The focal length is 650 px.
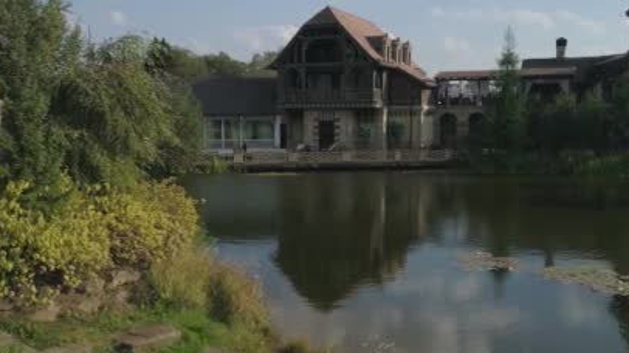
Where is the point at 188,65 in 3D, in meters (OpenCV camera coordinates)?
(-12.55, -10.98, 64.03)

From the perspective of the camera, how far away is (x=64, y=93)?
1104cm

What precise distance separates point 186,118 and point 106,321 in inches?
817

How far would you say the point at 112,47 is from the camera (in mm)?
12516

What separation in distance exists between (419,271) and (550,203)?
1242cm

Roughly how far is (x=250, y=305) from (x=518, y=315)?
465 cm

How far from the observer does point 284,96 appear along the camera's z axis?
136 feet

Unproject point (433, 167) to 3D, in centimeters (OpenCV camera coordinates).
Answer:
(693, -49, 3831)

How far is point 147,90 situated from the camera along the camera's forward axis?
37.4ft

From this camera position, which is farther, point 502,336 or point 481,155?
point 481,155

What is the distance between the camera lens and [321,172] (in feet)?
118

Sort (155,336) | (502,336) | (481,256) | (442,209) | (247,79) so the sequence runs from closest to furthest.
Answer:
(155,336) < (502,336) < (481,256) < (442,209) < (247,79)

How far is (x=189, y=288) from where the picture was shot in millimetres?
9047

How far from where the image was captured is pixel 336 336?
9578 mm

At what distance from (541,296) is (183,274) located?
6.84 meters

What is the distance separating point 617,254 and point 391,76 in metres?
28.9

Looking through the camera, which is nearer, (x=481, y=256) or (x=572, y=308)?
(x=572, y=308)

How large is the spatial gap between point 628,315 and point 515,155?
27449 millimetres

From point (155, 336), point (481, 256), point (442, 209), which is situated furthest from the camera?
point (442, 209)

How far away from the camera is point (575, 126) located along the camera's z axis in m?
37.3

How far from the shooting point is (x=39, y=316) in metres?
7.45

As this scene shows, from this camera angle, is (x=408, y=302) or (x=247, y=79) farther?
(x=247, y=79)

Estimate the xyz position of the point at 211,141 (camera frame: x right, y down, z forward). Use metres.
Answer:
(-6.87, -2.32, 42.85)
